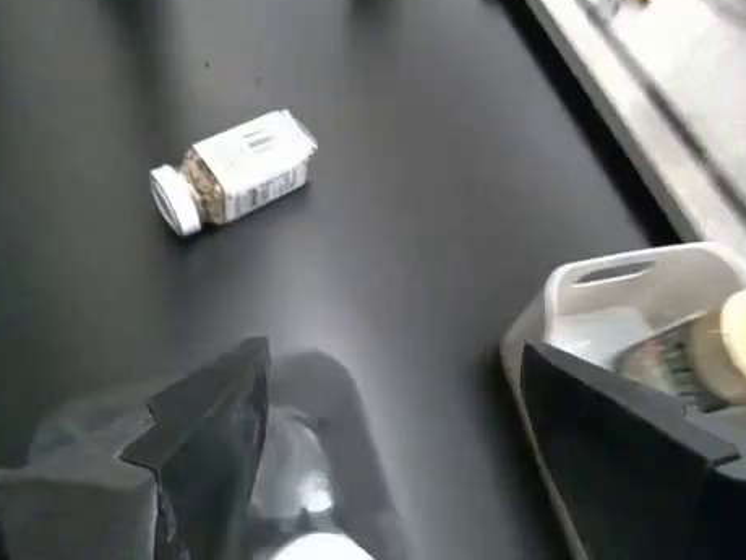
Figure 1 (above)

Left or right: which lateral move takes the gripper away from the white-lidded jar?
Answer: right
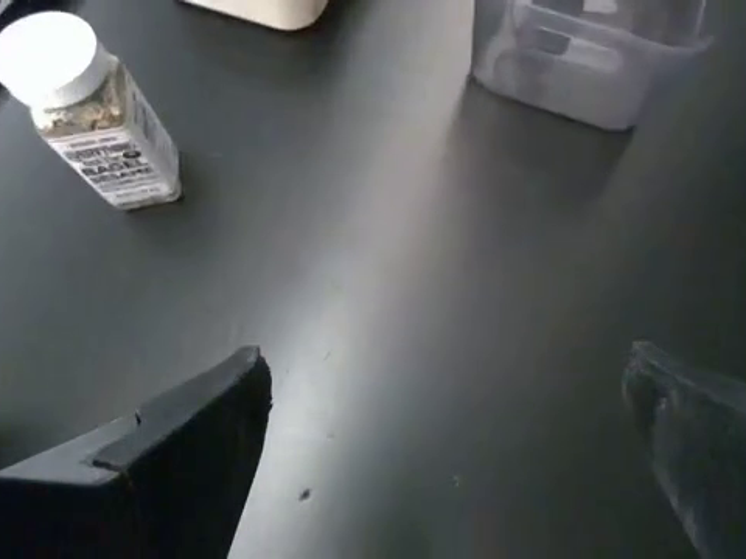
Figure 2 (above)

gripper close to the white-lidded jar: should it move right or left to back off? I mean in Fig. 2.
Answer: right
